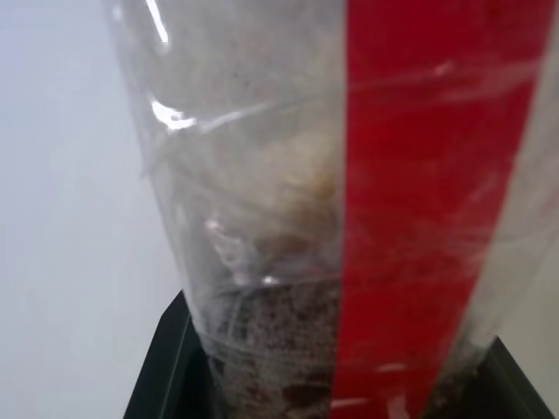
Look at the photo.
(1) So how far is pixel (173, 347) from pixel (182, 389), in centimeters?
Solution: 0.8 cm.
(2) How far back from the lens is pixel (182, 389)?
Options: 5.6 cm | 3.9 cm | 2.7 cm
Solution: 5.6 cm
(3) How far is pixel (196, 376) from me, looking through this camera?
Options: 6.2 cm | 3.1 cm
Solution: 6.2 cm
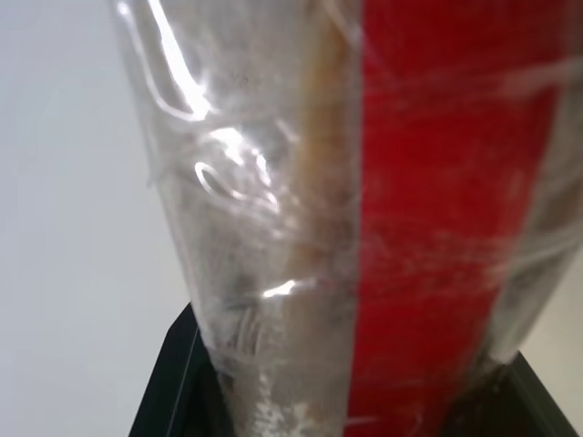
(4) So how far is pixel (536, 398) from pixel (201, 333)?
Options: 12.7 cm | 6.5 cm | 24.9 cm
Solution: 6.5 cm
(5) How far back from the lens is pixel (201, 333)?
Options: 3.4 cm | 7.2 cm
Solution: 7.2 cm
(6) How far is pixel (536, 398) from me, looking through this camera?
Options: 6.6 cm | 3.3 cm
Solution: 6.6 cm
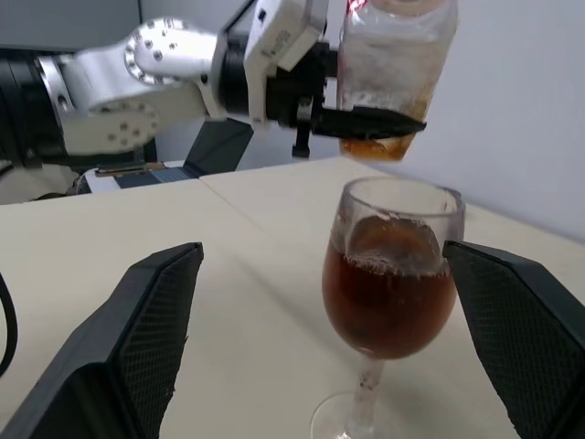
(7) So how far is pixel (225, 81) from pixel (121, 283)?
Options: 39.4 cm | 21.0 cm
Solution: 21.0 cm
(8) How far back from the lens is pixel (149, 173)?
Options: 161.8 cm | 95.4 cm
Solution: 95.4 cm
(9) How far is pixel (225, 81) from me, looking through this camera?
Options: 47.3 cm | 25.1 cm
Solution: 25.1 cm
